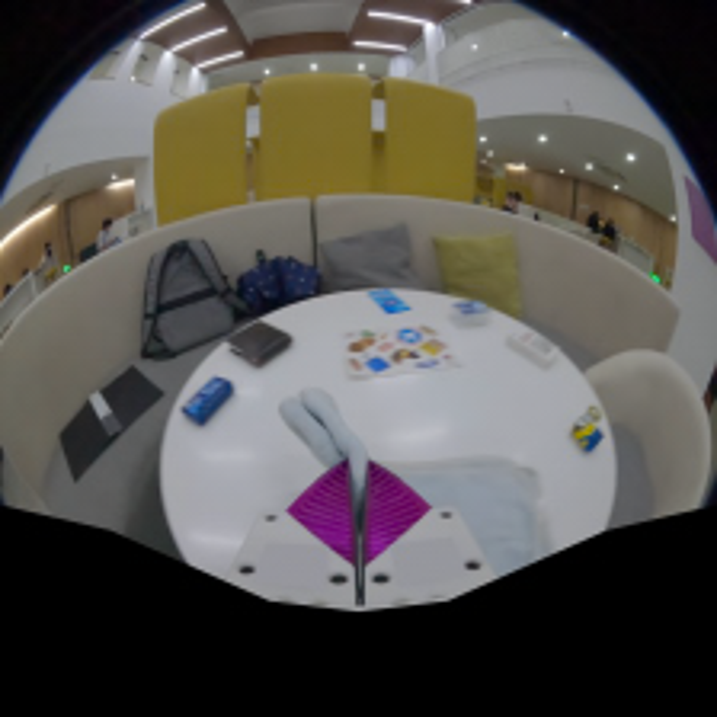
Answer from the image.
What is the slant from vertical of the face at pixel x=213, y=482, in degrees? 90
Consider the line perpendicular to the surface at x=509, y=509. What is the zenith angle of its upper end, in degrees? 1
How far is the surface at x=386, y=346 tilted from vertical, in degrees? 89
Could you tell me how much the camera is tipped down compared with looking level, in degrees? 38
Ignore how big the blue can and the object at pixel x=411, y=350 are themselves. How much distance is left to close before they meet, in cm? 20.3
